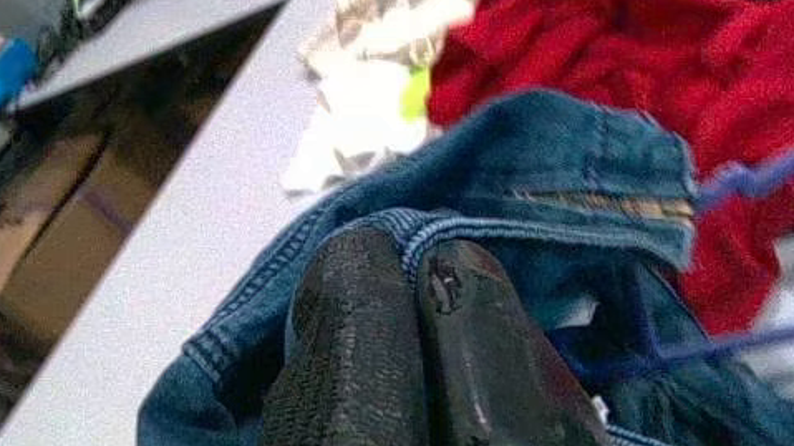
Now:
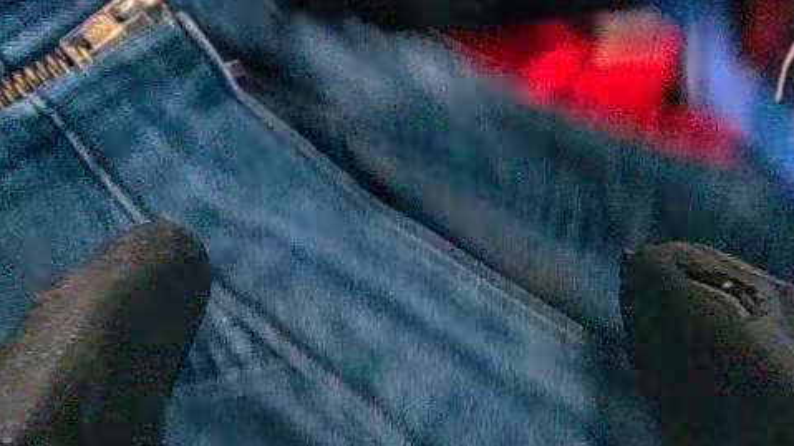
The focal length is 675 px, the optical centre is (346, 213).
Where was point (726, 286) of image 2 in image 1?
on the gripper
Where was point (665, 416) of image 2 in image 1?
on the gripper
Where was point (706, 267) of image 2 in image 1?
on the gripper
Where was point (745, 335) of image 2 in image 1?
on the gripper
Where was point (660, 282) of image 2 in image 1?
on the gripper
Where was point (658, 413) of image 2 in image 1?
on the gripper
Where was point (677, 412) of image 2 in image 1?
on the gripper
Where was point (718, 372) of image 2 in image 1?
on the gripper
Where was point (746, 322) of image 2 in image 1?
on the gripper
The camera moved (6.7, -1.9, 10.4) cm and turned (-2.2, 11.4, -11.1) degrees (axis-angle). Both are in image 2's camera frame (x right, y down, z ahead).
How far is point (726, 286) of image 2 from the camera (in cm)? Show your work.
In image 1: it moves with the camera, so can't triangulate
Depth by eye ≈ 7.6 cm
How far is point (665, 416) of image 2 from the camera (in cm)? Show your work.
In image 1: it moves with the camera, so can't triangulate
Depth by eye ≈ 8.8 cm
